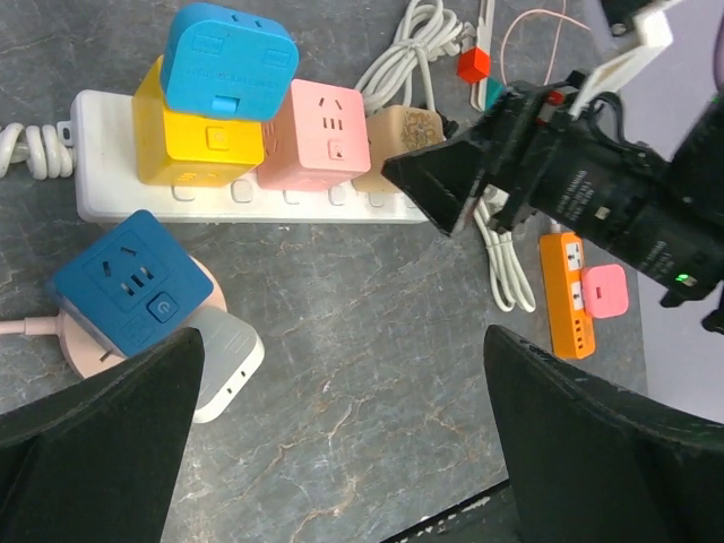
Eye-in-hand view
Of the spot at pixel column 71, row 267 and the spot at pixel column 669, row 325, the one in front from the camera's view is the spot at pixel column 71, row 267.
The distance from the camera to the spot at pixel column 404, row 315 exceeds that to the spot at pixel column 315, row 191 by 9.5 centimetres.
From the lens, the spot at pixel column 321, row 362 is about 41.7 centimetres away.
Ranking the spot at pixel column 187, row 421 and the spot at pixel column 556, row 154 by depth, the farther comes out as the spot at pixel column 556, row 154.
